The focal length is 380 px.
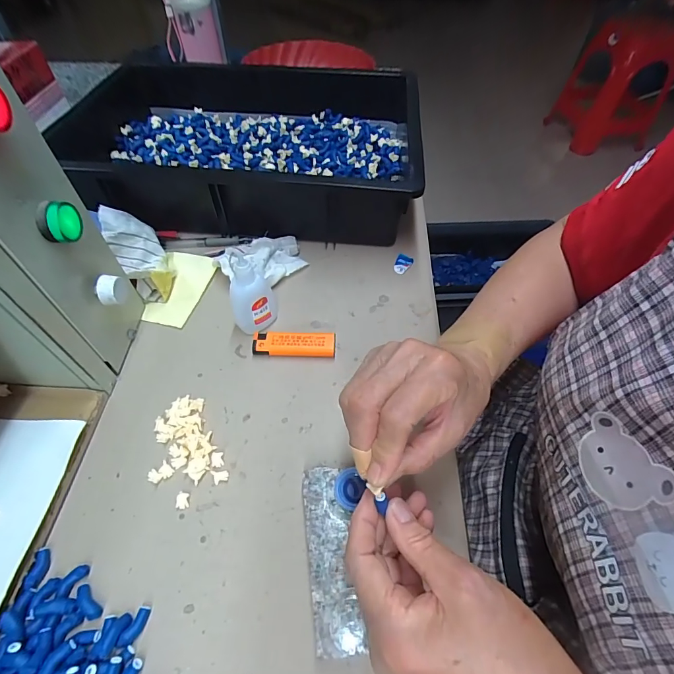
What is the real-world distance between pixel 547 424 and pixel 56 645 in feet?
1.137

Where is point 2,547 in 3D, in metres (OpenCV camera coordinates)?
(-0.229, 0.144, 0.261)

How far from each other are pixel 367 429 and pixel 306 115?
547mm

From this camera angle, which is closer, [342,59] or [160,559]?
[160,559]

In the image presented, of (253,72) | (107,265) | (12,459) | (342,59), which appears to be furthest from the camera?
(342,59)

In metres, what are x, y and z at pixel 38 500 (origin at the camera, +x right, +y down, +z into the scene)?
(-0.219, 0.120, 0.279)

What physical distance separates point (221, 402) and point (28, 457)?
0.149 meters

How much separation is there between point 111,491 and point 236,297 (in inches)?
7.45

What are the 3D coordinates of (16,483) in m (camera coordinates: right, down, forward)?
(-0.240, 0.110, 0.286)

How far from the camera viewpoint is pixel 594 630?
0.657ft

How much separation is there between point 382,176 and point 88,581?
504 mm

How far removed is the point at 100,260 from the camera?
33.7 cm

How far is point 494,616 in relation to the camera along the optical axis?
17.9cm

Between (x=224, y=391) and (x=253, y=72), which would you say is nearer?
(x=224, y=391)

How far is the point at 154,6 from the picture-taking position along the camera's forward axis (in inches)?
22.24

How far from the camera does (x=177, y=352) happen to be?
14.89 inches

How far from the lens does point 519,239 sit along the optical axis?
1134 millimetres

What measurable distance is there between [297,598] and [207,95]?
0.648 m

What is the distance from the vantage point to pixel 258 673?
0.238m

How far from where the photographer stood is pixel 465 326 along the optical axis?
316 millimetres

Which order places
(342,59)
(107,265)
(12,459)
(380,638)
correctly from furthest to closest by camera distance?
(342,59), (107,265), (12,459), (380,638)

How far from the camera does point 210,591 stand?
0.863 feet

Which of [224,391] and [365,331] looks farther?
[365,331]
